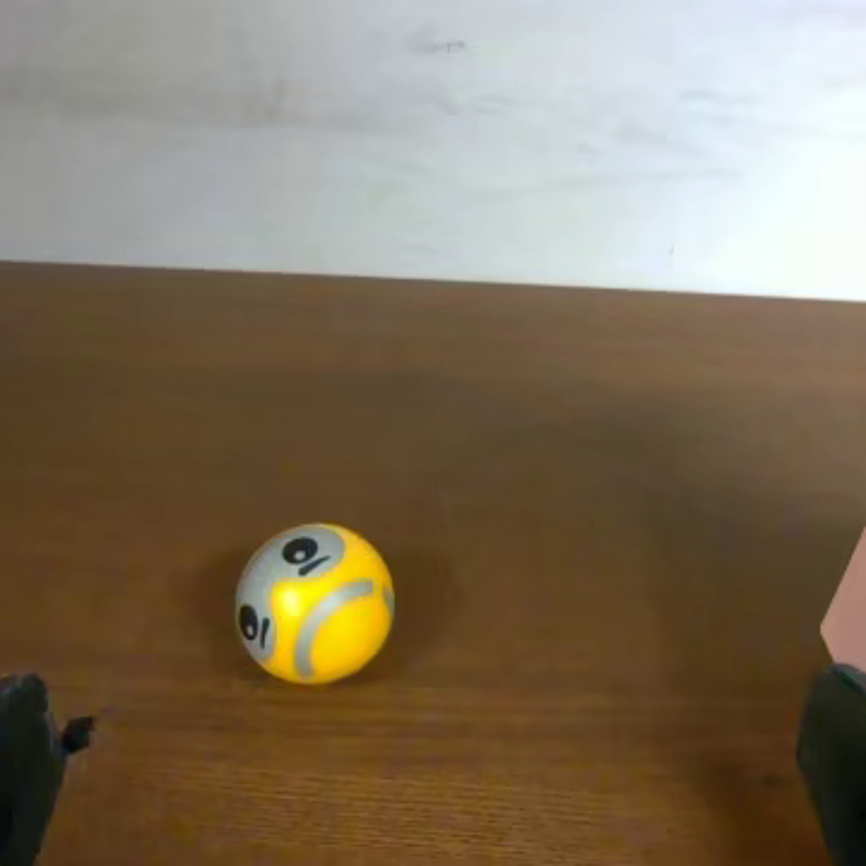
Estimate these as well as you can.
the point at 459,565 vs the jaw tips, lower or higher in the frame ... higher
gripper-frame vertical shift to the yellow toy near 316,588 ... 9.6 cm down
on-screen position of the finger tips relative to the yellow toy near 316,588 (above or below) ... below
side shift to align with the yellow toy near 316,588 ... 4.3 cm left
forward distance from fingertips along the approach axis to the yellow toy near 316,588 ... 15.1 cm
